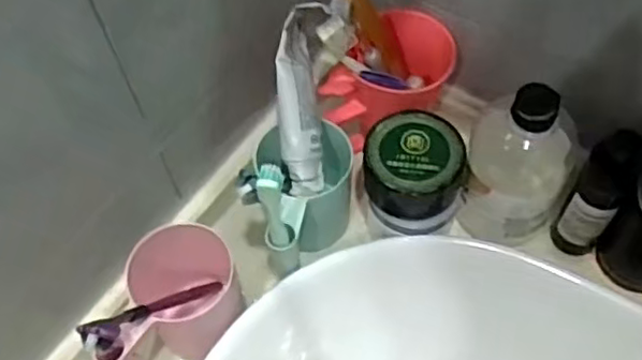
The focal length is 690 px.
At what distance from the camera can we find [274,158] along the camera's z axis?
0.543m

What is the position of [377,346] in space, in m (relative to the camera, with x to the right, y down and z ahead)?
(0.045, 0.132, 0.545)

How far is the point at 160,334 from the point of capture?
55.3 centimetres

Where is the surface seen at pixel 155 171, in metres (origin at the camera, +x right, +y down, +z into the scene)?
(-0.125, -0.006, 0.520)

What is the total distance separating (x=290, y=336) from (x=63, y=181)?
0.198 m

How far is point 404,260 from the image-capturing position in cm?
55.5

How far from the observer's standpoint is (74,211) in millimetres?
476

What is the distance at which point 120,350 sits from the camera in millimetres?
459

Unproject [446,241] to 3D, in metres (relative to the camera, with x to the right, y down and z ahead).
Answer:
(0.102, 0.050, 0.561)

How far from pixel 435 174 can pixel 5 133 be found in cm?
28.8

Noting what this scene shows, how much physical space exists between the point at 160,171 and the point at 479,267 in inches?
10.50

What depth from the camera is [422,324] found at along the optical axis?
55.6cm

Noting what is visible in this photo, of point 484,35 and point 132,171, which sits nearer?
point 132,171

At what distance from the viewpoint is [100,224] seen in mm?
503

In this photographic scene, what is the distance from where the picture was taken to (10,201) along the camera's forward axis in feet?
1.408

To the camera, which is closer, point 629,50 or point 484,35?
point 629,50

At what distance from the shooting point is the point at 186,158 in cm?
53.8

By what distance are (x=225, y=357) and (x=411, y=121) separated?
8.80 inches

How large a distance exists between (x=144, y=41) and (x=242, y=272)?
0.219 metres

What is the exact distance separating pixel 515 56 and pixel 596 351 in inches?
9.64
